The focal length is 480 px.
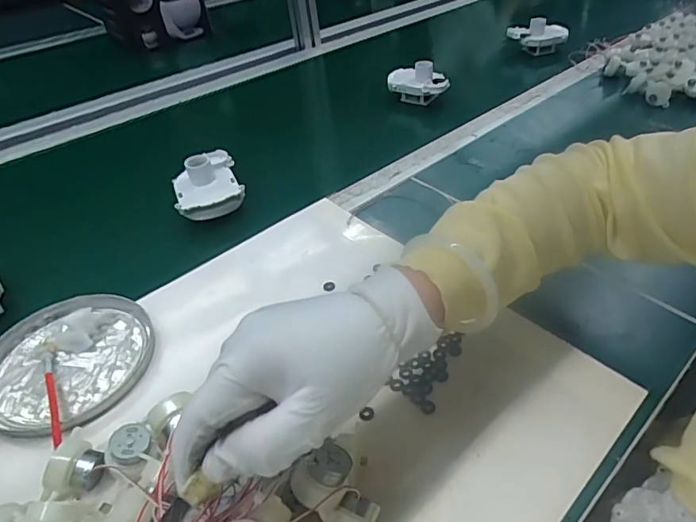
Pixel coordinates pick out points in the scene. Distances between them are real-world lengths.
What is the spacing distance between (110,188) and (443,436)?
1.06m

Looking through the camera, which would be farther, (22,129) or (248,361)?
(22,129)

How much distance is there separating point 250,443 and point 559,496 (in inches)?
8.00

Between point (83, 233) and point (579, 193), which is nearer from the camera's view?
point (579, 193)

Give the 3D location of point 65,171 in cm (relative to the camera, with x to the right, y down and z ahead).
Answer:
(-59.8, -19.1, 109.4)

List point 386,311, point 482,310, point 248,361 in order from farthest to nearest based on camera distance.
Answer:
point 482,310, point 386,311, point 248,361

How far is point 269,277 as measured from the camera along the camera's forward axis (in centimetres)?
46.5

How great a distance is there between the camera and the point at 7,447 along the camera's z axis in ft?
1.21

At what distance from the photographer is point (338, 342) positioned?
0.24m

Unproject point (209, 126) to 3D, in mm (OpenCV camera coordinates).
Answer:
(-293, -288, 1065)

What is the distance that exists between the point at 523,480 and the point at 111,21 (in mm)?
1072

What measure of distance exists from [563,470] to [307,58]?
819 mm

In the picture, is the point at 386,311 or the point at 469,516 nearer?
the point at 386,311

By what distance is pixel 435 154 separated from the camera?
2.003 feet

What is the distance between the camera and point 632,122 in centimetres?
65.9

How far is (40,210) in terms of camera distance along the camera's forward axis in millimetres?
1122

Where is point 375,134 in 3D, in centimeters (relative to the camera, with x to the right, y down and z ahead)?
(4.8, -20.9, 79.3)

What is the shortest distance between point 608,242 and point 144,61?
99.5cm

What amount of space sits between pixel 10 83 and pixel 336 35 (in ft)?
2.21

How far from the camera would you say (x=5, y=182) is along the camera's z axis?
1060 mm

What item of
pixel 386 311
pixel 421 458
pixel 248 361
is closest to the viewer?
pixel 248 361

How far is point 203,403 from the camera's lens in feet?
0.75

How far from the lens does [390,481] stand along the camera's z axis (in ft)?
1.03
